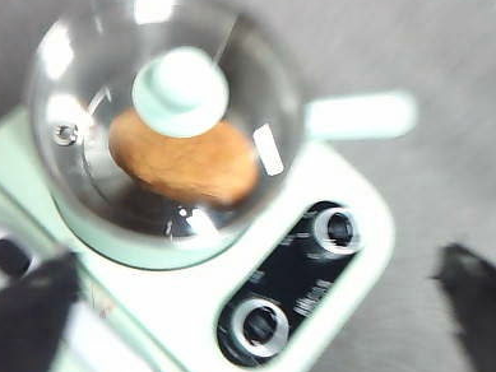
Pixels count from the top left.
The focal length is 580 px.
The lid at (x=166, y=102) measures 148mm across.
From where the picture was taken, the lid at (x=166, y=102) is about 290mm away.
